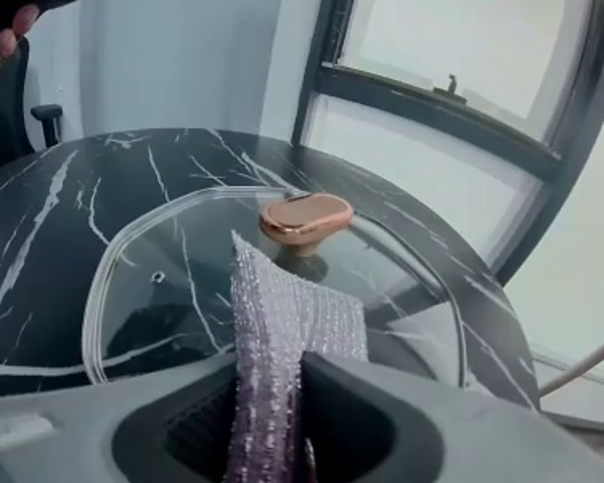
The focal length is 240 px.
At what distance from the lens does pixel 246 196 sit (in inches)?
11.85

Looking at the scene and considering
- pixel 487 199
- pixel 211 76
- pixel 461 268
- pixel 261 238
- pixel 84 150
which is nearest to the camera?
pixel 261 238

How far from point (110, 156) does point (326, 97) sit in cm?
72.3

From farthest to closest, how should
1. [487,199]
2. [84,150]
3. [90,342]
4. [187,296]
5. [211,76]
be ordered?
[487,199]
[211,76]
[84,150]
[187,296]
[90,342]

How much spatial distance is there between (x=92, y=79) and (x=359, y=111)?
3.532ft

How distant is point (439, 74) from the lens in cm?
64.2

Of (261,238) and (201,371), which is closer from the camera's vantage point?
(201,371)

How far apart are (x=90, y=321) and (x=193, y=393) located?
12.0 centimetres

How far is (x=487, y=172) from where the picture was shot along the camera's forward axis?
2.371ft

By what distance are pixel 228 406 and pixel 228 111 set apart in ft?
2.205

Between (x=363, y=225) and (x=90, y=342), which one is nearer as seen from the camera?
(x=90, y=342)

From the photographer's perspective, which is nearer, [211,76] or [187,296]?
[187,296]

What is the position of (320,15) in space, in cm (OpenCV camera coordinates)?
(6.8, -68.7, 56.8)

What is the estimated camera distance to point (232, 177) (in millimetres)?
342

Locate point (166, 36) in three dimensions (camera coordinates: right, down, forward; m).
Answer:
(-0.390, -0.605, 0.509)

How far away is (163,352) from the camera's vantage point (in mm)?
126

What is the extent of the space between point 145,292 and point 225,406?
12.0 centimetres

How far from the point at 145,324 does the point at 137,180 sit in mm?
231

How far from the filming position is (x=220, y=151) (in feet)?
1.397

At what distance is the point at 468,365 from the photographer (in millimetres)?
167

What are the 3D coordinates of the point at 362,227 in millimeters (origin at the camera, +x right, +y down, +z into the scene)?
(77, -18, 303)

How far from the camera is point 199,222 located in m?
0.236

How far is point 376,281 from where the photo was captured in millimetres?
225
